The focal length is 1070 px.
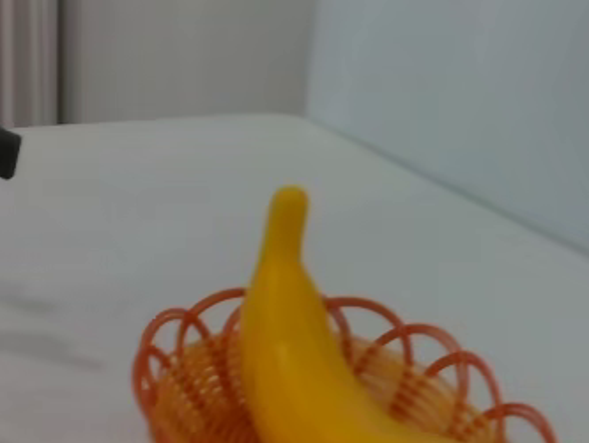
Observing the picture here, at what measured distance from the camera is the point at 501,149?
585 millimetres

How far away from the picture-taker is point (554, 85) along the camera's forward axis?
545 millimetres

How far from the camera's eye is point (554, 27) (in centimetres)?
54.0

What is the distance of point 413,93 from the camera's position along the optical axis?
0.651 metres

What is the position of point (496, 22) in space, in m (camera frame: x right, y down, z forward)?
(0.109, -0.108, 0.578)

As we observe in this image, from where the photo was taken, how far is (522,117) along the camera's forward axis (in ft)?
1.861

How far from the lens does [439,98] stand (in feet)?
2.062

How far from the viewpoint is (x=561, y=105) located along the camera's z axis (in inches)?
21.31

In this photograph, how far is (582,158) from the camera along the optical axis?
533mm

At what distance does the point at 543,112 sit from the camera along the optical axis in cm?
55.4
